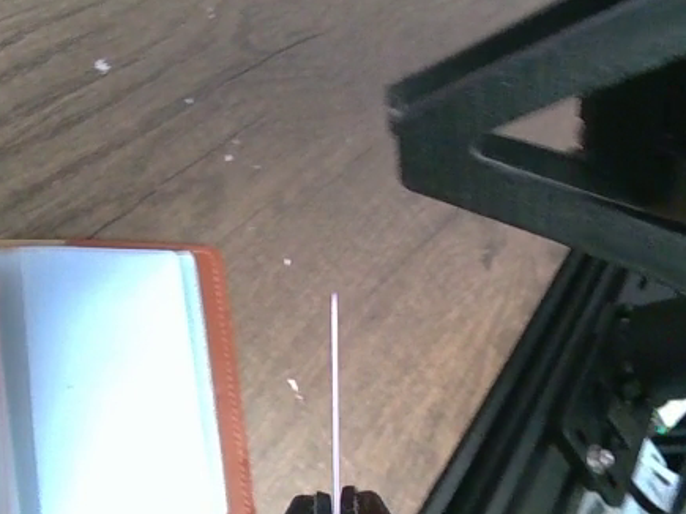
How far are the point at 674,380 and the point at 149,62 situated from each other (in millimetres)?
323

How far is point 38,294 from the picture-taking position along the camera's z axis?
7.42 inches

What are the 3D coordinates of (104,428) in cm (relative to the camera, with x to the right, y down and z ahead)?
(-7.5, 5.4, 18.9)

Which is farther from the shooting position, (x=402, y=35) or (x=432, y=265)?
(x=402, y=35)

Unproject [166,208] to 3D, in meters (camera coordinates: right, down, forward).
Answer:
(-0.067, -0.018, 0.236)

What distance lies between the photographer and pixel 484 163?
117 mm

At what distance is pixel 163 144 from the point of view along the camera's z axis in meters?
0.24

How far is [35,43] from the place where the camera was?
0.22m

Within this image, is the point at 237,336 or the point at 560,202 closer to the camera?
the point at 560,202

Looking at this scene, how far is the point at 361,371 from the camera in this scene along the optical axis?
0.891ft

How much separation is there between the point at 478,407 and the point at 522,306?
0.246 feet

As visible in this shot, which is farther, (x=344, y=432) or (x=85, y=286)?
(x=344, y=432)

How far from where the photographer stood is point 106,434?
188 millimetres

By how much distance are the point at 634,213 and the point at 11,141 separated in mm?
192

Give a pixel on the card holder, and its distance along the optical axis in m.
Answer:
(108, 394), 0.192 m

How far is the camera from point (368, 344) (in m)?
0.28

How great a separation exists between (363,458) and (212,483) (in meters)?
0.08

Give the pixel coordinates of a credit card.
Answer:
(335, 394)

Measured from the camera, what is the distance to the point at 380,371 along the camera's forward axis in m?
0.28
